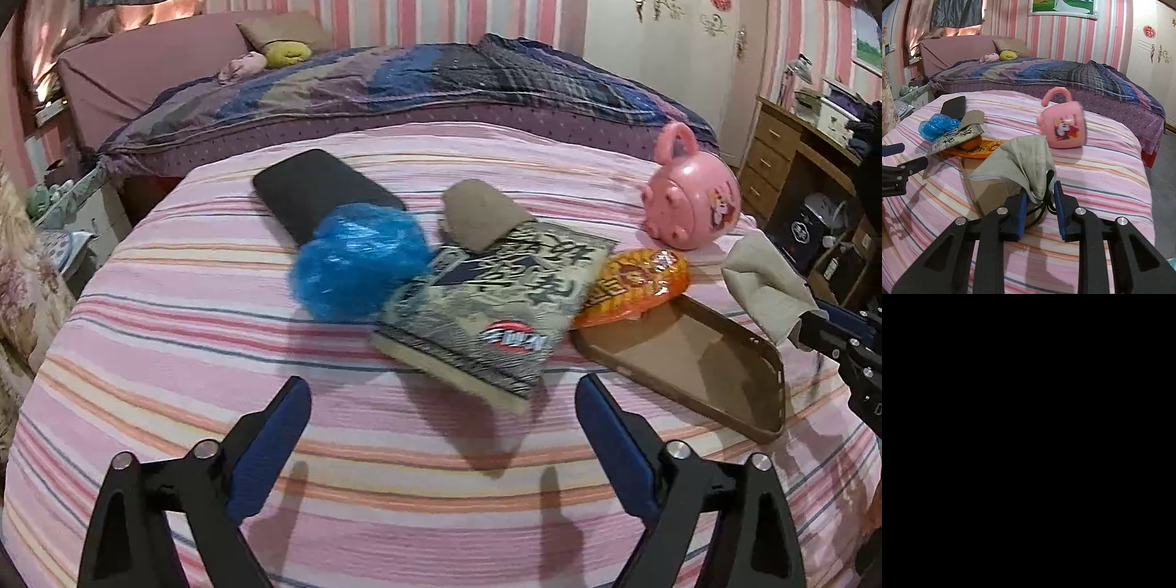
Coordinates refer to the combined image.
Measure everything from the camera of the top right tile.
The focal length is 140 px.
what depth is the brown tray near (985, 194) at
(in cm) It's roughly 16.3 cm from the lens.
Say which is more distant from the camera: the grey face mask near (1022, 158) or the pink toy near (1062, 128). My answer is the pink toy.
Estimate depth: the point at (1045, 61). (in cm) 145.3 cm, roughly.
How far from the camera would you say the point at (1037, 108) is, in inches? The depth is 12.9 in.
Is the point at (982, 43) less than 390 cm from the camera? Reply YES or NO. YES
